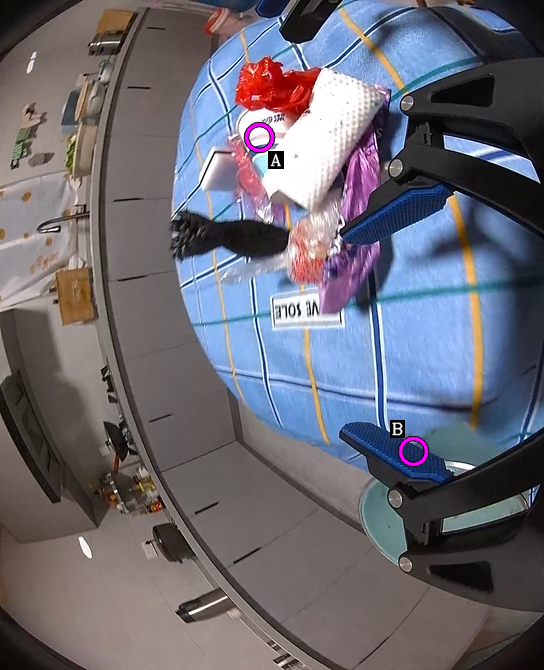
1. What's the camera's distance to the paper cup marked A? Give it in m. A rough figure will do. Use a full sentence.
The camera sees the paper cup marked A at a depth of 0.17 meters.
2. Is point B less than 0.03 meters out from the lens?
No
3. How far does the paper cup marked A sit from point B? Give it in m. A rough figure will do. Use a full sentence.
The segment joining point B and the paper cup marked A has a length of 0.23 meters.
